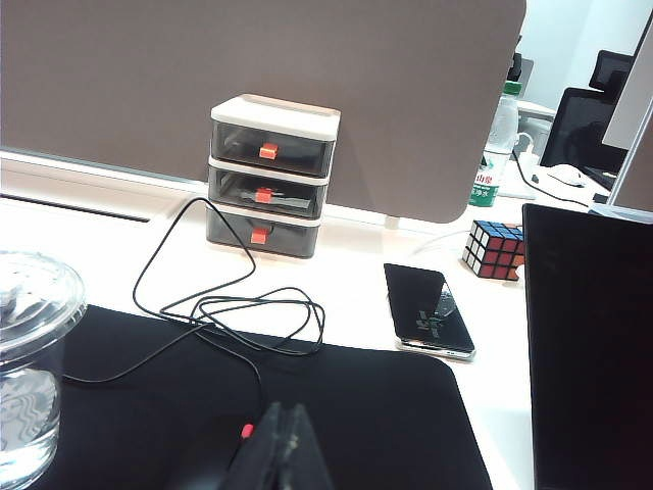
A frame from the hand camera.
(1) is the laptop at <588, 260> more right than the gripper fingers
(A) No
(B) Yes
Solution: B
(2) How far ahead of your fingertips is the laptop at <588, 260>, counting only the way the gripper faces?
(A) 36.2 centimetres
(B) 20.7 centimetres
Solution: B
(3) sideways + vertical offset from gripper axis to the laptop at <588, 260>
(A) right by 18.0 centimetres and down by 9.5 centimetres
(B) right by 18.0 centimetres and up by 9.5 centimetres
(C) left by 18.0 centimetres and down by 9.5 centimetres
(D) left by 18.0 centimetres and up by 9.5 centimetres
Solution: A
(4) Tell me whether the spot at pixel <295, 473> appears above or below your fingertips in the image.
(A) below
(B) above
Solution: A
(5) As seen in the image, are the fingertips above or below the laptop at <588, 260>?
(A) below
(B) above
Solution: A
